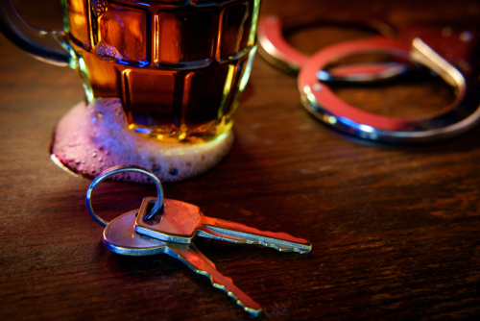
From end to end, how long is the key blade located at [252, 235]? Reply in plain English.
The true length of the key blade located at [252, 235], not its pixel size, is 3.6 centimeters.
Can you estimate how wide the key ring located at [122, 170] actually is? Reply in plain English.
The true width of the key ring located at [122, 170] is 2.4 centimeters.
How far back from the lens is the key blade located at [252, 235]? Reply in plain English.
The z-distance from the camera to the key blade located at [252, 235] is 19.5 centimeters.
